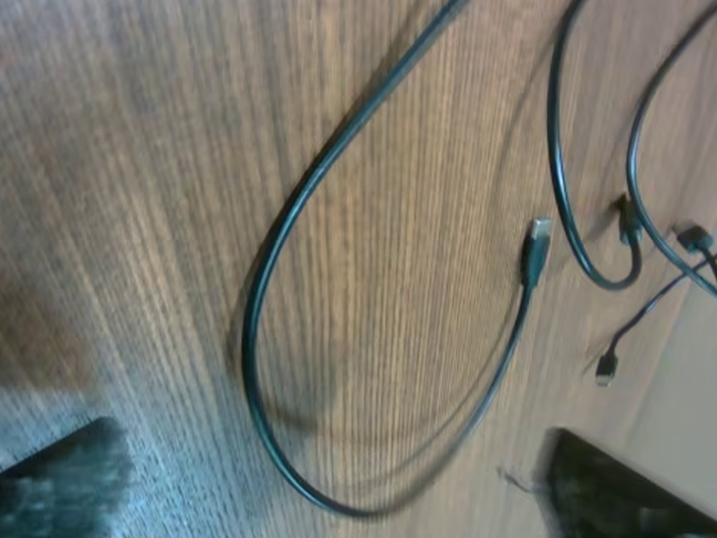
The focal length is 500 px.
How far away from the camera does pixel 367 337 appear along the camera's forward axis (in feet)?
0.524

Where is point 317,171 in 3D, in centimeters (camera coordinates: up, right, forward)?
(2.3, -1.0, 11.8)

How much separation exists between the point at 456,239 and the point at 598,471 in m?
0.102

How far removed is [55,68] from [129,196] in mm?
25

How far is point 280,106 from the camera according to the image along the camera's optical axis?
107mm

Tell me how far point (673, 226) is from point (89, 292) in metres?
0.357

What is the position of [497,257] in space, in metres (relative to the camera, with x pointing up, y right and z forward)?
(0.004, 0.054, 0.195)

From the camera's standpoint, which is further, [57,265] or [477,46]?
[477,46]

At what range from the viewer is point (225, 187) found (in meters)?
0.105

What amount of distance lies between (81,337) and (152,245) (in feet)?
0.075

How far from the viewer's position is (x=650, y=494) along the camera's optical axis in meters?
0.068

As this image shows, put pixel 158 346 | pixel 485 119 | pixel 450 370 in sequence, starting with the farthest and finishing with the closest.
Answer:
pixel 450 370 > pixel 485 119 > pixel 158 346

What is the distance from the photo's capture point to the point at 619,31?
19.1cm

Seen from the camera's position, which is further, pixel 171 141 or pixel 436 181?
pixel 436 181

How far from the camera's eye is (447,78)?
0.138 metres

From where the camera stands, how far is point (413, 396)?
0.639 feet

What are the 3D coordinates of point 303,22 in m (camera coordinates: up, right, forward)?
(0.051, -0.012, 0.103)

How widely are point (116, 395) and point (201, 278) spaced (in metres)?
0.032

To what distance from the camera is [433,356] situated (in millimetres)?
192

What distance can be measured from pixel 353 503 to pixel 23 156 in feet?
0.562

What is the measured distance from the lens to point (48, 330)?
9.2cm

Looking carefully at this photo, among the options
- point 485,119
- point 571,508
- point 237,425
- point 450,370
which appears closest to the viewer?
point 571,508

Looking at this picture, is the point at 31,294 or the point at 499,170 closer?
the point at 31,294
